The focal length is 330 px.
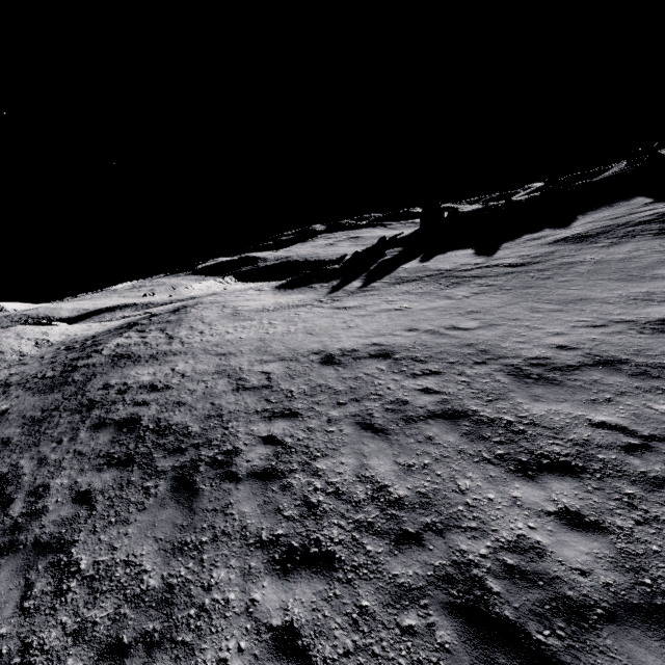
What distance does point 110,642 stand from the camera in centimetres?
441

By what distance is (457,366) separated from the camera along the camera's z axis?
9.50 m

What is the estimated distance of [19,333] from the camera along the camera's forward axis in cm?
3256

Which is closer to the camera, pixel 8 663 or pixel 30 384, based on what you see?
pixel 8 663

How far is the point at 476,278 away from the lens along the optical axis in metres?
19.9

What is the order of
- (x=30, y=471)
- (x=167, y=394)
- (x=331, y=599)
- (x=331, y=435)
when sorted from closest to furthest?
(x=331, y=599), (x=331, y=435), (x=30, y=471), (x=167, y=394)

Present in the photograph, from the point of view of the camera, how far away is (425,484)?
226 inches

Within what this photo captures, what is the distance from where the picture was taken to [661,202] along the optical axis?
25.3 meters

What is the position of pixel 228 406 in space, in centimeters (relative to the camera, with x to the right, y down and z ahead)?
(-307, 218, 977)

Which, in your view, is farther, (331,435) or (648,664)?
(331,435)

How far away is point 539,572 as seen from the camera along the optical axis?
13.6ft

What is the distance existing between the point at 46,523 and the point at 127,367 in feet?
30.7

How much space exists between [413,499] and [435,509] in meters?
0.40

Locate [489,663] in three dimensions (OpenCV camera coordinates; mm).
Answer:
(1649, 3466, 3482)

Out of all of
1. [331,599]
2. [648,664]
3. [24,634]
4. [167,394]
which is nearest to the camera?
[648,664]

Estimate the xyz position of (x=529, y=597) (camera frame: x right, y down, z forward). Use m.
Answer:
(2.32, 3.13, 3.92)

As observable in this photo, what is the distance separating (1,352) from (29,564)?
3054 cm

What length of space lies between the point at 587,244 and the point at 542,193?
23519mm

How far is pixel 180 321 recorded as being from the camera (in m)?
21.8

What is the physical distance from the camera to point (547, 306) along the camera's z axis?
1284cm

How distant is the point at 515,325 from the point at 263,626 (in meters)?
10.9

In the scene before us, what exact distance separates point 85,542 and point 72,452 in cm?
394

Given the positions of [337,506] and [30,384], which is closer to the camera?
[337,506]
